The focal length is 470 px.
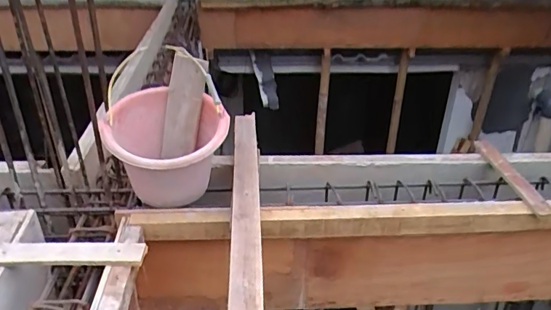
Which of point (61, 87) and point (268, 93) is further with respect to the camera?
point (268, 93)

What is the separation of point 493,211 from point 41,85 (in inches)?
40.85

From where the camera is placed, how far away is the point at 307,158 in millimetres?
1268

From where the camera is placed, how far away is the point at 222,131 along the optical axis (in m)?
1.01

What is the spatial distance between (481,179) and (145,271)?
902 mm

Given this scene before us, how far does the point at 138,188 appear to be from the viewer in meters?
1.07

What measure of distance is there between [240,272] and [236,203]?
20.8 centimetres

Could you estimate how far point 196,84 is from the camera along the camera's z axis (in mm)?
1036

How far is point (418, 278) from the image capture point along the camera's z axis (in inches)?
48.52

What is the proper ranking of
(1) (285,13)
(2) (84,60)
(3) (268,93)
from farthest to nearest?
(3) (268,93) > (1) (285,13) > (2) (84,60)

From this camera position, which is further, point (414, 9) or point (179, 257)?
point (414, 9)

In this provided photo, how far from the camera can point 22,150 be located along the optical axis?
107.4 cm

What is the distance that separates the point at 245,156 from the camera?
3.982 feet

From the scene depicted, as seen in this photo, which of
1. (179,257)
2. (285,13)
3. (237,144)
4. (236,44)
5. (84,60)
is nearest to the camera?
(84,60)

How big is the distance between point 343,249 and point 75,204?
0.65 meters

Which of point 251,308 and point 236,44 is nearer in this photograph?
point 251,308

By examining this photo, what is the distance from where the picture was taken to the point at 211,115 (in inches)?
41.87

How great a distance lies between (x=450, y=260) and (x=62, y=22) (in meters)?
1.03

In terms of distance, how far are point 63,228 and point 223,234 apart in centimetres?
39.1

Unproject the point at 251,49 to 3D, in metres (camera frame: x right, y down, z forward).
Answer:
(-0.122, -0.541, 2.444)

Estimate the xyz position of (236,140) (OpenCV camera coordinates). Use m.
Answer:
(-0.101, -0.037, 1.233)

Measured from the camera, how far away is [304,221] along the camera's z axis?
3.515 ft

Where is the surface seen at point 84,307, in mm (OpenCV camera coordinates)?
(-352, 281, 874)
